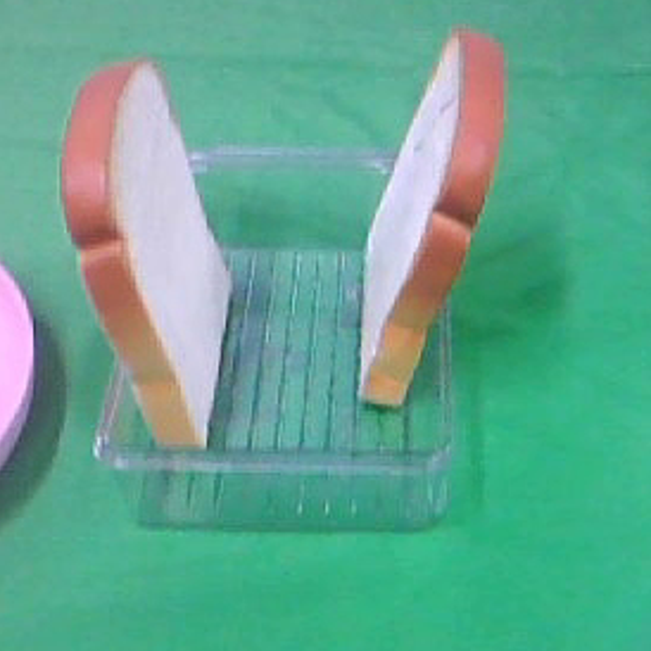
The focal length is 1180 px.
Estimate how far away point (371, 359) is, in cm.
49.5
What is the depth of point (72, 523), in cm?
47.1
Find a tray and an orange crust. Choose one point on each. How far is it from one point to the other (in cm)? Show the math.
Tray: pixel (298, 457), depth ≈ 43.6 cm
Orange crust: pixel (483, 65), depth ≈ 45.3 cm
Offset across the image ≈ 16.4 cm
Depth offset = 45.3 - 43.6 = 1.7 cm
Straight-line distance = sqrt(offset across the image^2 + depth offset^2) = sqrt(16.4^2 + 1.7^2) = 16.5 cm
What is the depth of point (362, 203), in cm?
59.1
